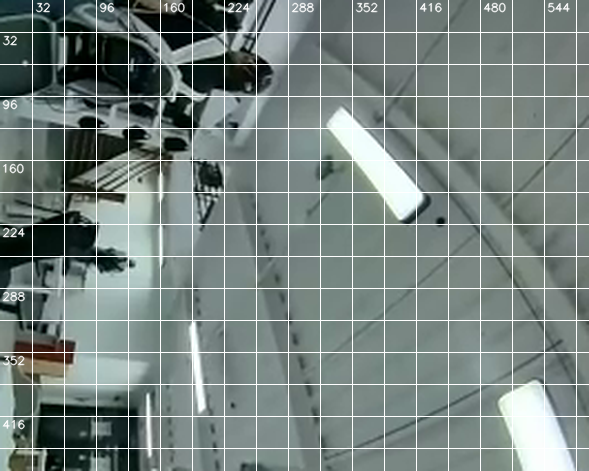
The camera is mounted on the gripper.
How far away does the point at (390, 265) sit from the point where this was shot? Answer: 2.32 m
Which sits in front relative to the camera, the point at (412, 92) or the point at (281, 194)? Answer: the point at (412, 92)
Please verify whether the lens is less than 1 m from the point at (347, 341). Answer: no
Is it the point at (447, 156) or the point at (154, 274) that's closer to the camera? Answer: the point at (447, 156)
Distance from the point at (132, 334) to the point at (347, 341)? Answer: 3.12 m
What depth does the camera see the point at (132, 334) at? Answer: 4.06 m
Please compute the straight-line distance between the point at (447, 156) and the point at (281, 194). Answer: 2.06 m
